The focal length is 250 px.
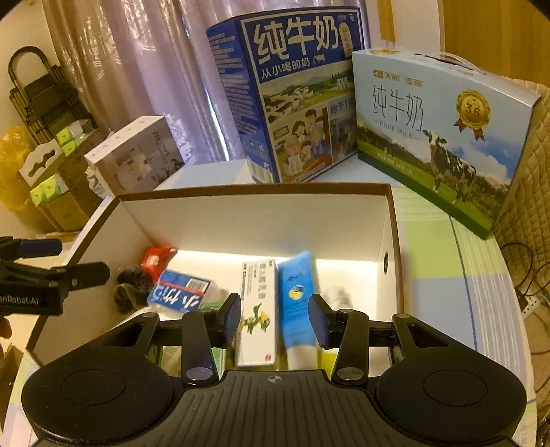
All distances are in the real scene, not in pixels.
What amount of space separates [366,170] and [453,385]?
422 millimetres

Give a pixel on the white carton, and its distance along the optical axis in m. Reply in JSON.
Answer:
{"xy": [258, 309], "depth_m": 0.250}

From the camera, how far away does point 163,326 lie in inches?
3.30

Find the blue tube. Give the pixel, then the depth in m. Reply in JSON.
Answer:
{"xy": [297, 296], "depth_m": 0.267}

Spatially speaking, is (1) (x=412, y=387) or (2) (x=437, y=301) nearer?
(1) (x=412, y=387)

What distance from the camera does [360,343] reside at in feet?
0.24

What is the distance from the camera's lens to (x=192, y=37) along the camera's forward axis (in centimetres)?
90.7

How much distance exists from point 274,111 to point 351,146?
18.7 cm

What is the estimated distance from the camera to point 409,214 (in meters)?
0.34

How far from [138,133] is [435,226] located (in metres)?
0.55

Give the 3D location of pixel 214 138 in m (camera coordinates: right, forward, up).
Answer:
(-0.343, 1.354, 0.567)

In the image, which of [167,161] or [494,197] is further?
[167,161]

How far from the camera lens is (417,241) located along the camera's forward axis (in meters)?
0.30

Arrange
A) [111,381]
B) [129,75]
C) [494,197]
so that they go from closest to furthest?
1. [111,381]
2. [494,197]
3. [129,75]

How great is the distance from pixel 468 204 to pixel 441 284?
0.12 m

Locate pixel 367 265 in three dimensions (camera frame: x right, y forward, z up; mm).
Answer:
(111, 294, -32)

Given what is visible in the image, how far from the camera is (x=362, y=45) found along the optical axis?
314mm

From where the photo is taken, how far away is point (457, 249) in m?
0.28

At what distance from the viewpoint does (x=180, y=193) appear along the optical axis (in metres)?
0.28
